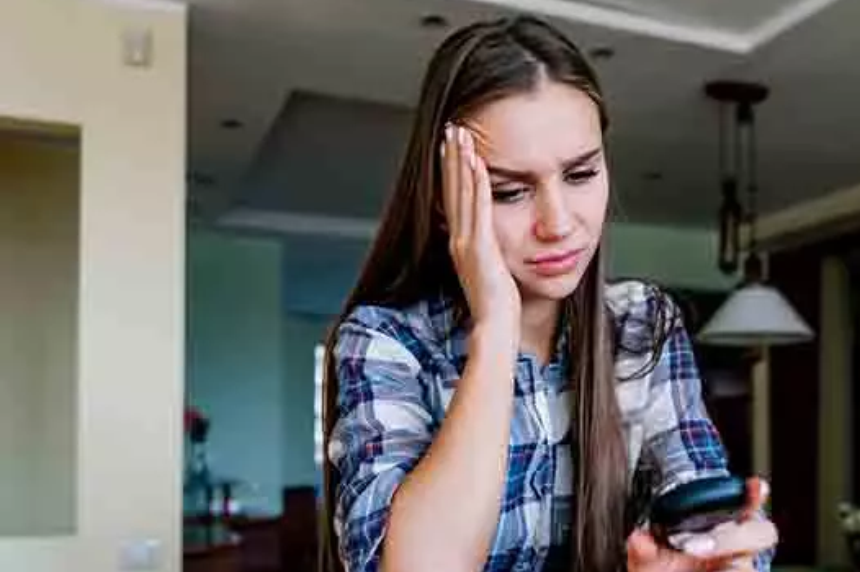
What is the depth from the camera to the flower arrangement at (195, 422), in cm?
609.8
